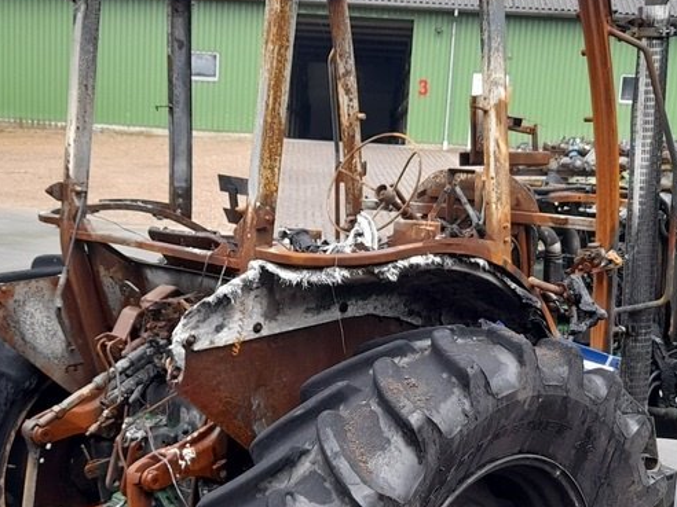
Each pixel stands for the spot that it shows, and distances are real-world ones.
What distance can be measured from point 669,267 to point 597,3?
1.94m

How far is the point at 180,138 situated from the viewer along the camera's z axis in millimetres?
3844

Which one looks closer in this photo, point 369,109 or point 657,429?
point 657,429

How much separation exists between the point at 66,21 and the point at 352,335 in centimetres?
2212

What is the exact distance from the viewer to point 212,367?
279 centimetres

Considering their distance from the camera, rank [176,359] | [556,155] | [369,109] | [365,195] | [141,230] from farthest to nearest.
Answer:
1. [369,109]
2. [556,155]
3. [365,195]
4. [141,230]
5. [176,359]

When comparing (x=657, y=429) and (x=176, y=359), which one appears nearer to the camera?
(x=176, y=359)

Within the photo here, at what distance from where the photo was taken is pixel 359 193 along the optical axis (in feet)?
12.8

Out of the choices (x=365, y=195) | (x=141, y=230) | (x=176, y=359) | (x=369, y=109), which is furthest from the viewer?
(x=369, y=109)

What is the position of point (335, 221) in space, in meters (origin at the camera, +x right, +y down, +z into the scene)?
(-0.01, -0.10, 3.80)

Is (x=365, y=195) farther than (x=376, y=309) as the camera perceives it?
Yes

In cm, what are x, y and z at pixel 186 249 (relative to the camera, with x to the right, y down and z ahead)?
(-42, -1, 318)

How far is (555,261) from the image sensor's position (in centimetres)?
465

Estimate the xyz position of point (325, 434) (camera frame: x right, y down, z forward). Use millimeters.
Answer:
(-29, 401, 2506)

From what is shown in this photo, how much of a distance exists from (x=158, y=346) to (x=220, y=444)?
0.34 m

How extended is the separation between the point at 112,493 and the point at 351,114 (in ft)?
4.96

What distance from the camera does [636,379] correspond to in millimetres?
4736

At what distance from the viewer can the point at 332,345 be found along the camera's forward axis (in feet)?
10.1

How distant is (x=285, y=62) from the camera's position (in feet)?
9.34

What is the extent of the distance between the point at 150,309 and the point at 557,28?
20490 mm

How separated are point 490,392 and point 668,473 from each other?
1.61 metres

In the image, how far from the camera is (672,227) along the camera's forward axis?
17.0 feet

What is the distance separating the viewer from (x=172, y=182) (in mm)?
3886
